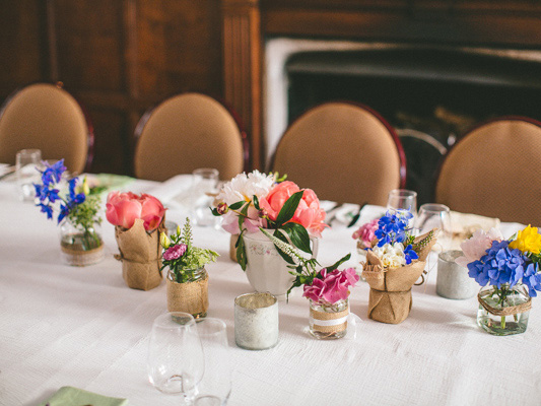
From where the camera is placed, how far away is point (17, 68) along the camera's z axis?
376 centimetres

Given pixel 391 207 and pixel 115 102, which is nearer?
pixel 391 207

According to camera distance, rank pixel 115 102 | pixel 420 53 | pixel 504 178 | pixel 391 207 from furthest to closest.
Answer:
1. pixel 115 102
2. pixel 420 53
3. pixel 504 178
4. pixel 391 207

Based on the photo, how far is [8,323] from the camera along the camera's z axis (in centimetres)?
109

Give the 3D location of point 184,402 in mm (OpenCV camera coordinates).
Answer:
(-119, 276, 849)

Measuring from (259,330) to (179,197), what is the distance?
2.78ft

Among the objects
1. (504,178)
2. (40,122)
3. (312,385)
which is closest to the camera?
(312,385)

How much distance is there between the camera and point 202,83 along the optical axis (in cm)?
332

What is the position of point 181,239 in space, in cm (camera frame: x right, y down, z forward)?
(-15, 6, 107)

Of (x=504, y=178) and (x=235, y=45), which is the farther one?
(x=235, y=45)

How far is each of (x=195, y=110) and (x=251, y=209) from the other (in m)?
1.25

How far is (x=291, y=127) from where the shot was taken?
6.82 feet

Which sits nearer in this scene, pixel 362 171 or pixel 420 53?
pixel 362 171

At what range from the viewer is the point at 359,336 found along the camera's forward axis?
1.03 meters

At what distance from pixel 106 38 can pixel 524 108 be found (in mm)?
2275

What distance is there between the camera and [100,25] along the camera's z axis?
11.4ft

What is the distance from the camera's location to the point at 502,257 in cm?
93

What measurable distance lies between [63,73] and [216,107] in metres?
1.84

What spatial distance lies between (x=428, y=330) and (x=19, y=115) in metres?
2.03

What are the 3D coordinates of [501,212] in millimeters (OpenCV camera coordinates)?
(692, 29, 1819)

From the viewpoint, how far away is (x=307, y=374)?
0.92 m

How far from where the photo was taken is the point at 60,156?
8.02 feet

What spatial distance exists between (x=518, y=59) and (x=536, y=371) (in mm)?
2108
